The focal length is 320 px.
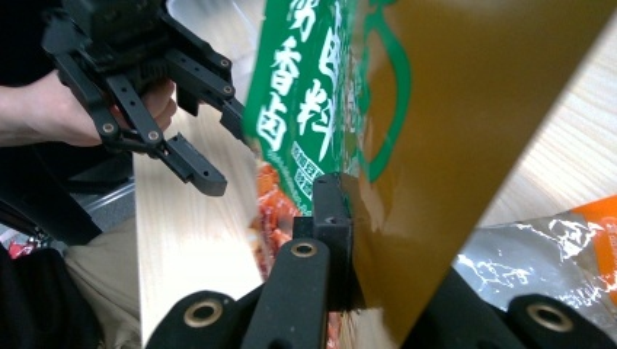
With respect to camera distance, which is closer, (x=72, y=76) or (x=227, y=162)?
(x=72, y=76)

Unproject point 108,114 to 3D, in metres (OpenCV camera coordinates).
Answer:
(-0.113, -0.034, 0.178)

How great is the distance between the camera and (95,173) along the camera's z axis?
4.026 feet

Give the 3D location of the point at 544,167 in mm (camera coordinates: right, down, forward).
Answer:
(160, -4, 212)

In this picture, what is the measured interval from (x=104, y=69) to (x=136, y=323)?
29.7 cm

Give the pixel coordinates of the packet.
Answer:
(306,93)

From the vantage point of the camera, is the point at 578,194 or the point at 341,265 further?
the point at 578,194

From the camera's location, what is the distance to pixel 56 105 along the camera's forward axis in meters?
0.207

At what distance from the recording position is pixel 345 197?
0.296 ft

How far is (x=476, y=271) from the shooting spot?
148 mm

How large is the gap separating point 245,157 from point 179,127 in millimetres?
111

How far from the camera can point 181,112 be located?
0.372 meters

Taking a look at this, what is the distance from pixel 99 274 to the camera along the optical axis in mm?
372

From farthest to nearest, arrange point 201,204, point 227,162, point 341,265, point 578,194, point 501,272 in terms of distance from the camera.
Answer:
1. point 227,162
2. point 201,204
3. point 578,194
4. point 501,272
5. point 341,265

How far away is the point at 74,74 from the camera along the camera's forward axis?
172mm

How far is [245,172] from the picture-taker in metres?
0.287

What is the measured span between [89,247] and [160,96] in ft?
0.923

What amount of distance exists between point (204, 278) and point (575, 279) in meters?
0.219
